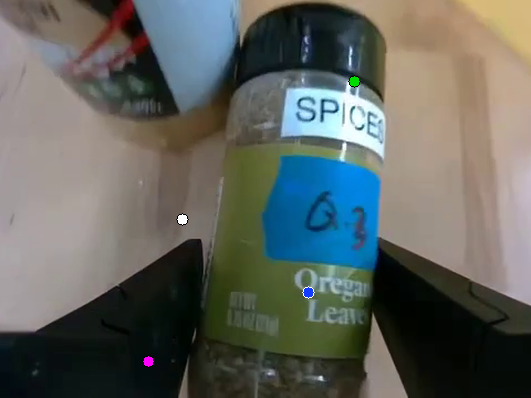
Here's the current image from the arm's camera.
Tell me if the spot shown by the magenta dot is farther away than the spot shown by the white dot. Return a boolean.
False
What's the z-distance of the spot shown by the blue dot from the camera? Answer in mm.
Approx. 77 mm.
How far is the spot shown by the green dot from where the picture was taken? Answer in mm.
Approx. 85 mm.
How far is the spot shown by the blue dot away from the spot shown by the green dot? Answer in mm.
Approx. 49 mm.
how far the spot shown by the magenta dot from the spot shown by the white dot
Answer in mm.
Approx. 63 mm.
